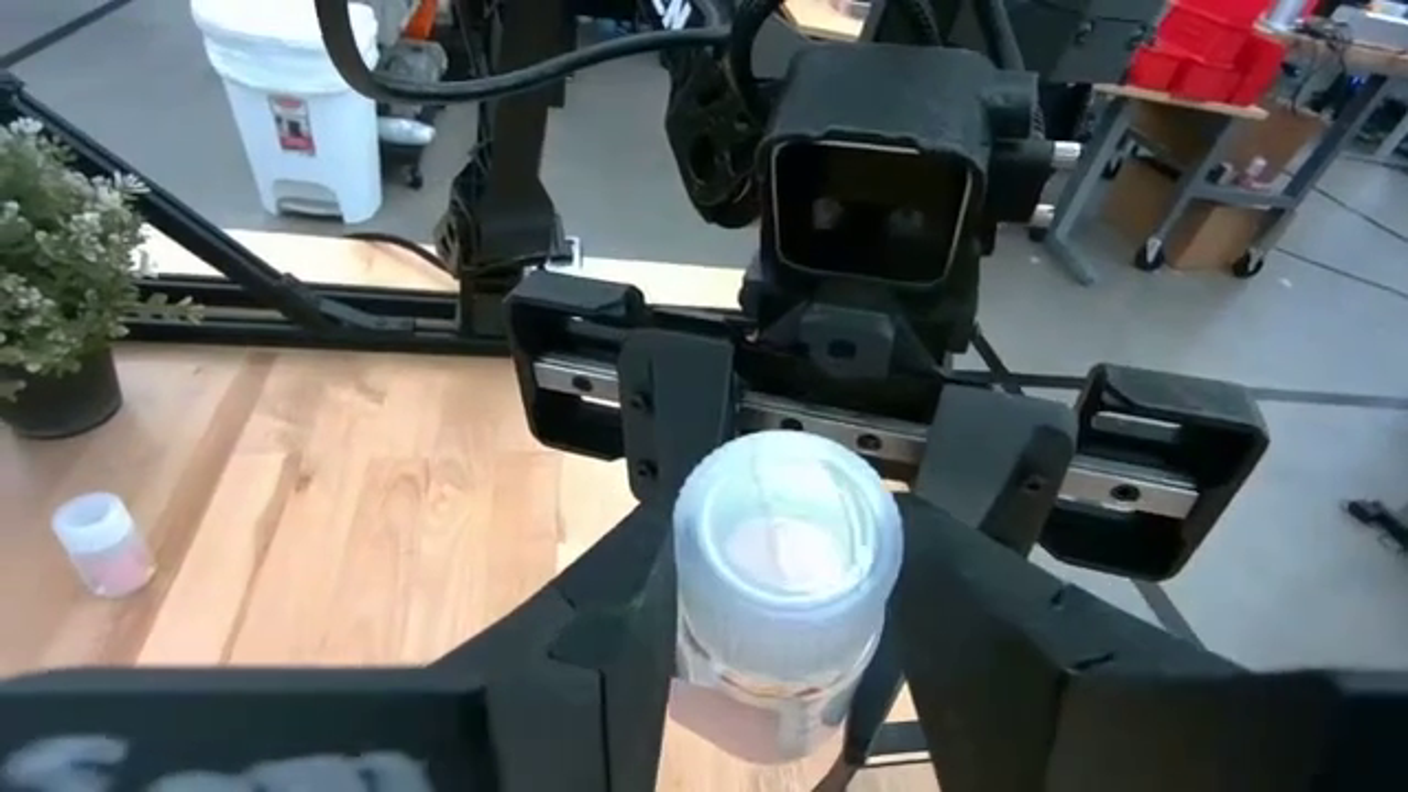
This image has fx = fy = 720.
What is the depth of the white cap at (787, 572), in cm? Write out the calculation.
Physical span ≈ 3.6 cm
Endpoints: (787, 432), (787, 680)
Span in the image = 680 - 432 = 248 px
Depth = focal length · physical span / span in the image = 720 · 3.6 / 248 = 10.5 cm
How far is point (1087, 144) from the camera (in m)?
2.927
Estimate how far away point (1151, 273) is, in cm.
313.3
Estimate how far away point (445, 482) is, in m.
0.533
